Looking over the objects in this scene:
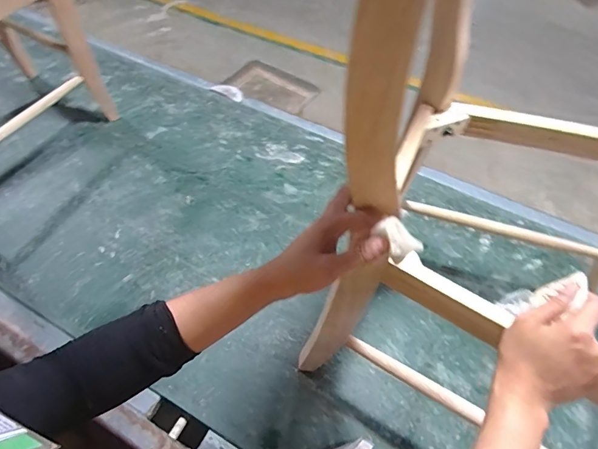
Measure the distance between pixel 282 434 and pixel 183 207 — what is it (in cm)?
56.3

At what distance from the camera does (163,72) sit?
134.2 centimetres

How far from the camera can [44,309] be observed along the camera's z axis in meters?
0.845

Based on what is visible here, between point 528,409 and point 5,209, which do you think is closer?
point 528,409

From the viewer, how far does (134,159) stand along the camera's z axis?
1.109 metres

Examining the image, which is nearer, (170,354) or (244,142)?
(170,354)

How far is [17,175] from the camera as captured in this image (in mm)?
1062

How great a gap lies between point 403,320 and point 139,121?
3.012 ft

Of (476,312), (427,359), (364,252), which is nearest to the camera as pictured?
(364,252)

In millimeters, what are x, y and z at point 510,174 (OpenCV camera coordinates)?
(1057, -252, 2124)

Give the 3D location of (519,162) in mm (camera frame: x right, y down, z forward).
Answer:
(1084, -308, 2089)

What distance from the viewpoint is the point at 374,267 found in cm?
49.1

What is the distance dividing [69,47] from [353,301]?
3.252 feet

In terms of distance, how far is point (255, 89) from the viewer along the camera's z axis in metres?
1.849

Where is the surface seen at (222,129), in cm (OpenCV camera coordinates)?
(-22.7, -28.1, 119.9)

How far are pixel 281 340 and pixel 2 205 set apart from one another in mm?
779

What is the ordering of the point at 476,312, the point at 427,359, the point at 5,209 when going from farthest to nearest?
1. the point at 5,209
2. the point at 427,359
3. the point at 476,312

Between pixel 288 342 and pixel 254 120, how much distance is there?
681 millimetres

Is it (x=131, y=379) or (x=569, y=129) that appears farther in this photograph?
(x=569, y=129)

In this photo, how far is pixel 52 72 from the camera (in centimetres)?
135.0

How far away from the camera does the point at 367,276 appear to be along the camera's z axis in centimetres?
50.5

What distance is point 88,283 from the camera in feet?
2.895

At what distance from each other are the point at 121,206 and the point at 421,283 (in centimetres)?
78.7
